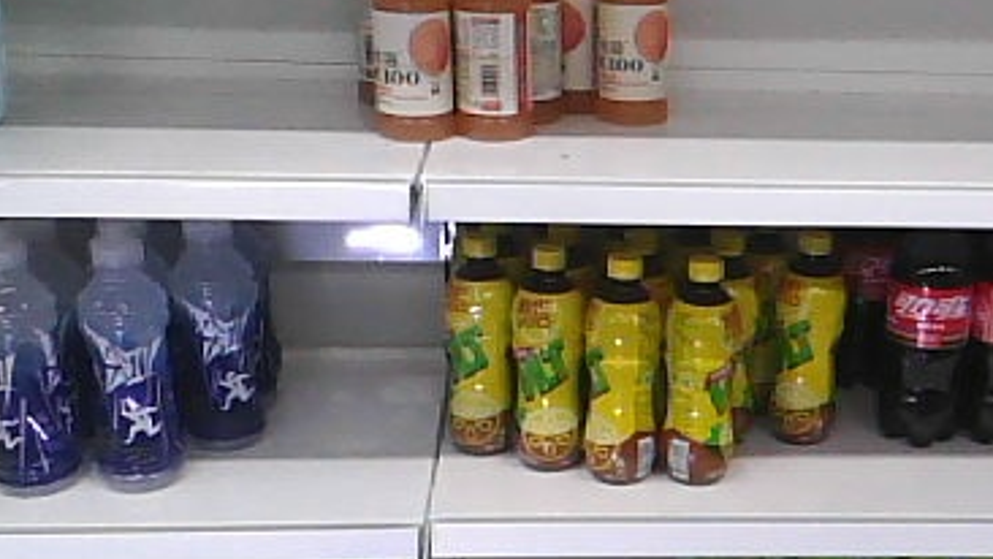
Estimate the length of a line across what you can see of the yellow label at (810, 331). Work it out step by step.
Real size ≈ 13.3 cm
Edge pixels: (806, 412), (813, 276)
Size in pixels = √((813 − 806)² + (412 − 276)²) = 136 px
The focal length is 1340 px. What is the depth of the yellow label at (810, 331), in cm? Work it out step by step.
Distance from the camera = focal length × real size / size in pixels = 1340 × 13.3 / 136 = 131.0 cm
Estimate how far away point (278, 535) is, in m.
1.115
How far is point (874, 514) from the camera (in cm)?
116.7
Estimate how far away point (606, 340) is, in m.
1.145
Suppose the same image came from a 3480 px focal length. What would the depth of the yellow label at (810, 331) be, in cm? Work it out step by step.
Distance from the camera = focal length × real size / size in pixels = 3480 × 13.3 / 136 = 340.3 cm
